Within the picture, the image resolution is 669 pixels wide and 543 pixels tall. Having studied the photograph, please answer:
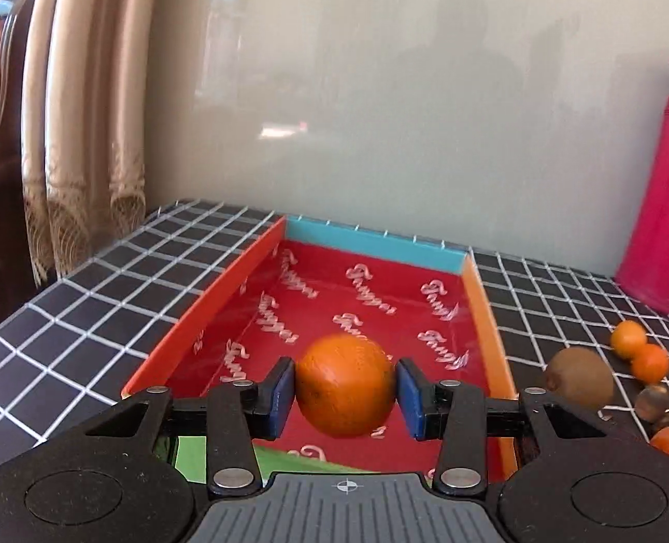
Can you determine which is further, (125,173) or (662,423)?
(125,173)

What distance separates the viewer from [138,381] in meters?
0.138

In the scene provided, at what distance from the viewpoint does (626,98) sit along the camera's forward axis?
1.312 ft

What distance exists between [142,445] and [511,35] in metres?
0.564

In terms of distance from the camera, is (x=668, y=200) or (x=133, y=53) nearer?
(x=668, y=200)

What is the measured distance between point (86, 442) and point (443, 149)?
51.5 centimetres

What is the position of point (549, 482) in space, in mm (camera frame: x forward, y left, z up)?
(52, -37, -37)

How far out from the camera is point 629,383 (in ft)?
0.840

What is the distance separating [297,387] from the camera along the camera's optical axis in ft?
0.432

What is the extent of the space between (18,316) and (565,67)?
0.675 m

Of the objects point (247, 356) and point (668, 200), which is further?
point (668, 200)

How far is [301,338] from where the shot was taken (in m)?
0.273

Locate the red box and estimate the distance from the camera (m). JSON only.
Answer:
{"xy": [264, 273], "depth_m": 0.301}

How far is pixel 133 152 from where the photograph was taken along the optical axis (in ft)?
1.638

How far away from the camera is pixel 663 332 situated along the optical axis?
0.341m

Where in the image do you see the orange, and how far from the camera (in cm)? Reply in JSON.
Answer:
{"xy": [344, 384], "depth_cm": 12.2}

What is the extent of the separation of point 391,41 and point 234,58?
225mm

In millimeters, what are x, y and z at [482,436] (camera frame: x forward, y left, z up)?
(72, -31, -35)

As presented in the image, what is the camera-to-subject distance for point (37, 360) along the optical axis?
200 mm
